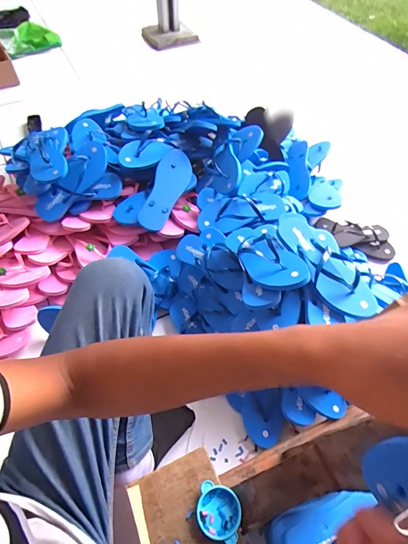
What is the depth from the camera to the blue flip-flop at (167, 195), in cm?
89.1
